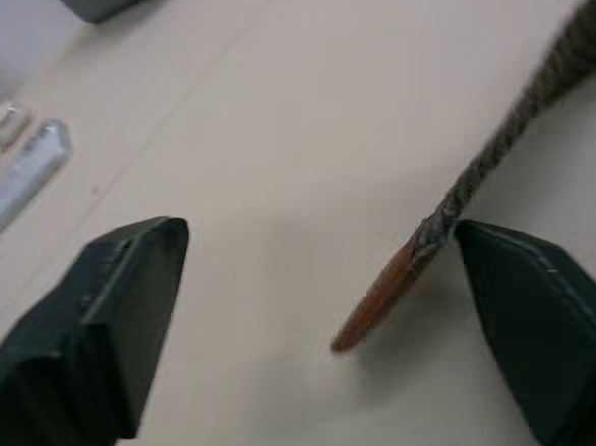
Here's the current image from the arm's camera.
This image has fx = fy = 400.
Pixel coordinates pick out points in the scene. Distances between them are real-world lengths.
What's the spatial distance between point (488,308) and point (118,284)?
71 millimeters
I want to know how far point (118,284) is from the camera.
62 millimeters
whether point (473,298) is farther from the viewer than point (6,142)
nope
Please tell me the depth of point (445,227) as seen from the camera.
87 millimeters
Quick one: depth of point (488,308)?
83 millimeters
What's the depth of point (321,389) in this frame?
100 millimeters
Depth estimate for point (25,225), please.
301 millimeters
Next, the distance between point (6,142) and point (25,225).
275 millimeters
